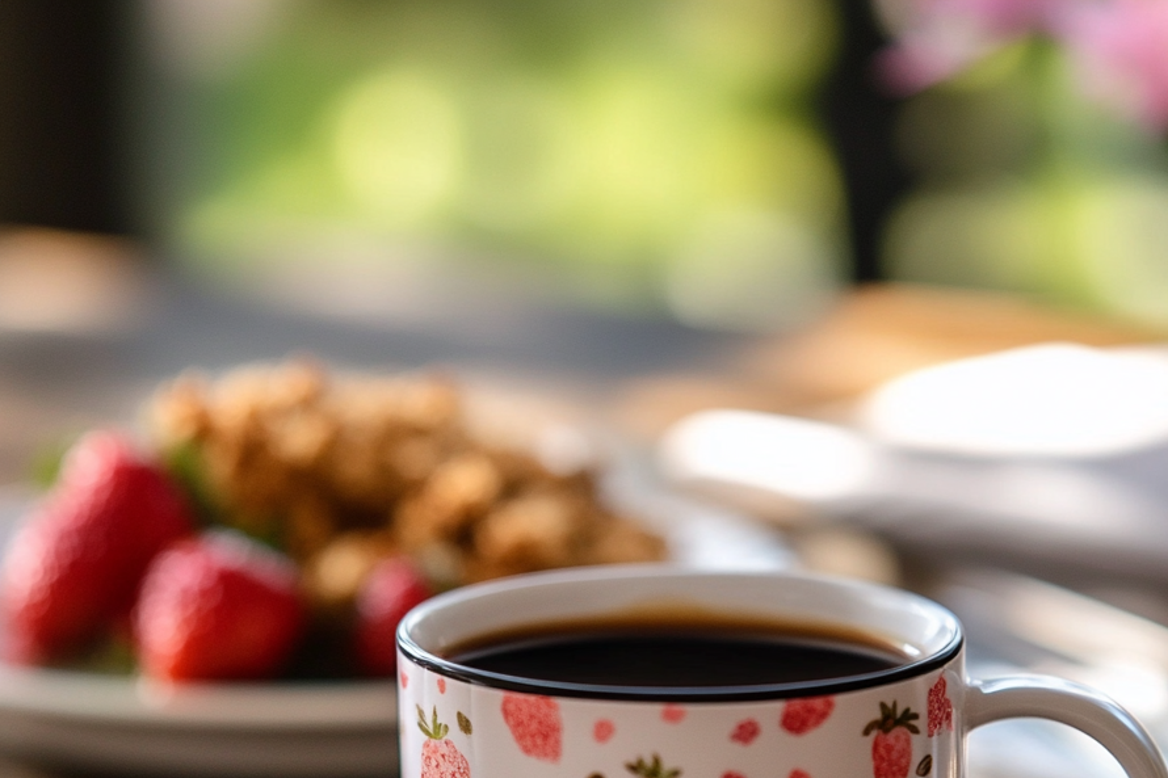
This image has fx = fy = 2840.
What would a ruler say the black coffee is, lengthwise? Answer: 0.071 metres
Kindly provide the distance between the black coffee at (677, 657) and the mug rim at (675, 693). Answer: 0.057 metres
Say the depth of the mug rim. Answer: 0.392 metres
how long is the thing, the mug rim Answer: 0.081 metres
